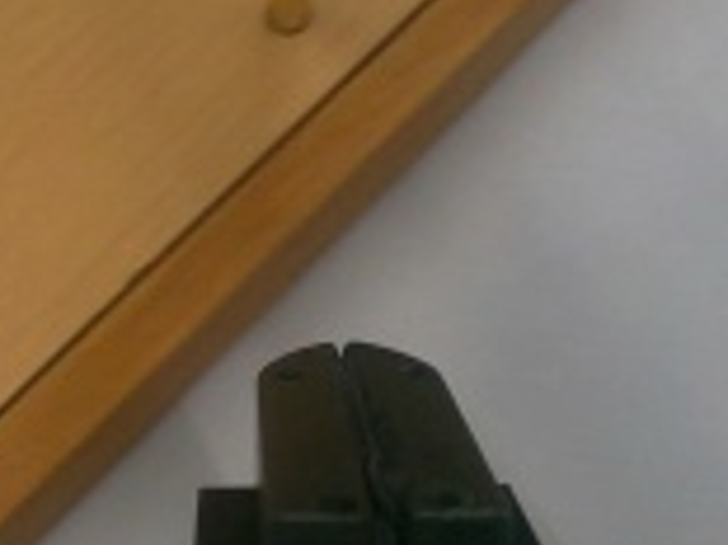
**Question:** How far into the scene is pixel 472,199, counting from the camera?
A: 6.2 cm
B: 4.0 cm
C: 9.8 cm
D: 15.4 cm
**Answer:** D: 15.4 cm

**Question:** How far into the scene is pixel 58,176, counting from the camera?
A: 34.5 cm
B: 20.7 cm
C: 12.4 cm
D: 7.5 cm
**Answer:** C: 12.4 cm

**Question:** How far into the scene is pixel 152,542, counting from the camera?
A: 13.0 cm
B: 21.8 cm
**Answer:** A: 13.0 cm

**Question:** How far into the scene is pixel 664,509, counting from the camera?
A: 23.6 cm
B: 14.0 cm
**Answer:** B: 14.0 cm

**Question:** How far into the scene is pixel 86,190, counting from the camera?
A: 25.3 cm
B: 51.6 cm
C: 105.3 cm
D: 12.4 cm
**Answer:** D: 12.4 cm

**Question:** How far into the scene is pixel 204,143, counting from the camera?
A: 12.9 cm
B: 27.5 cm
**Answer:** A: 12.9 cm

